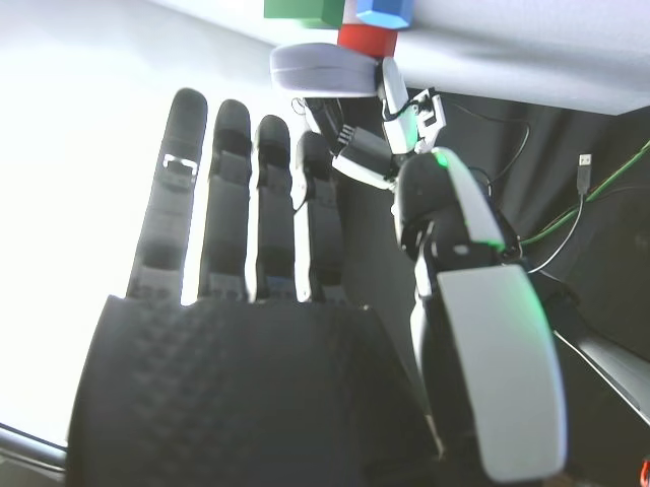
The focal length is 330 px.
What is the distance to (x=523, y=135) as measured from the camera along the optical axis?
784mm

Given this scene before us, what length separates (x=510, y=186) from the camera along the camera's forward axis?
0.819 metres

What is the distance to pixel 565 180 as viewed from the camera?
0.786 m

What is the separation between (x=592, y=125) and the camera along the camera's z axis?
2.445ft

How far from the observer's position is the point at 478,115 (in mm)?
797

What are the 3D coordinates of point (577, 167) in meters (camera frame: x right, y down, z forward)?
(0.625, -0.234, 0.775)

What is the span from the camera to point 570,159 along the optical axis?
0.774 meters

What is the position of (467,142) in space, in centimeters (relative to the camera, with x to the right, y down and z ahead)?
(36.6, -31.0, 82.9)

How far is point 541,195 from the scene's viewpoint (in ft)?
2.644

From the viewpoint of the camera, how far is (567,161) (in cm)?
77.7

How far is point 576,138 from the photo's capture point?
2.494ft
